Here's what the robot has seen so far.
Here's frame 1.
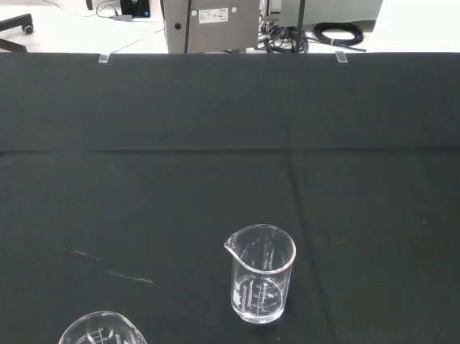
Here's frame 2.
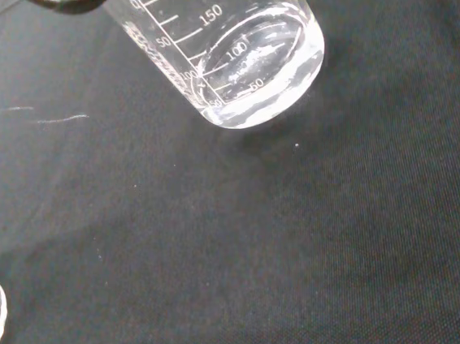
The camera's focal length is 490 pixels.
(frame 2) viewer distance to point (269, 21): 19.1 cm
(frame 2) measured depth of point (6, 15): 55.5 cm
